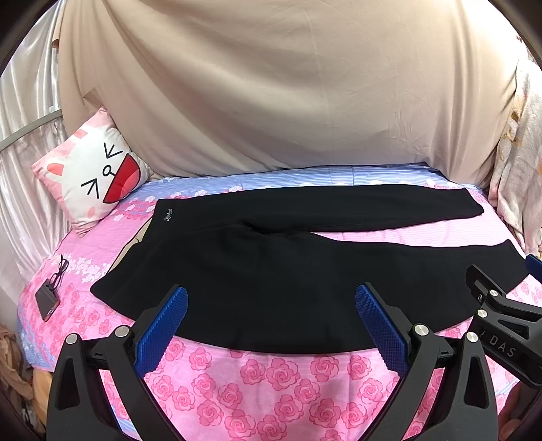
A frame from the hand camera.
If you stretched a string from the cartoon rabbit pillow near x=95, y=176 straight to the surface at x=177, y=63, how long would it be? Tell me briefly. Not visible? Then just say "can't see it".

They're about 42.2 centimeters apart.

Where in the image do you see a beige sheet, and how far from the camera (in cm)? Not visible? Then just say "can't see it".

x=287, y=95, 38.6 centimeters

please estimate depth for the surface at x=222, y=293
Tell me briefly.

It's about 28.4 centimeters away.

